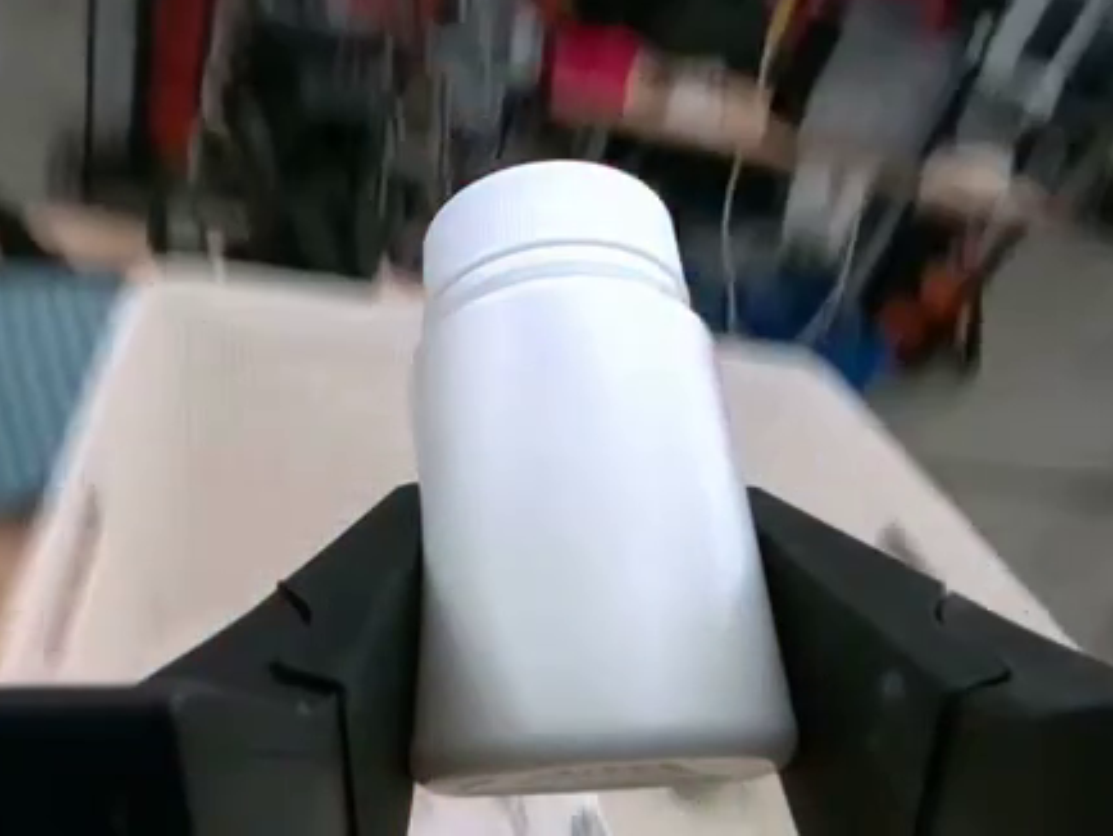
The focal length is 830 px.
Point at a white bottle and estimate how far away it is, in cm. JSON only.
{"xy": [601, 680], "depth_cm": 7.5}
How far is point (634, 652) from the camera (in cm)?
7.6
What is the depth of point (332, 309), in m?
0.390
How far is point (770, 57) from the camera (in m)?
2.372
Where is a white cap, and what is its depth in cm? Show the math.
Pixel: (565, 203)
Edges: (428, 229), (669, 224)
Size in the image = √((669 − 428)² + (229 − 224)²) = 241 px
Physical size ≈ 3.2 cm
Distance = focal length × physical size / size in the image = 830 × 3.2 / 241 = 11.0 cm
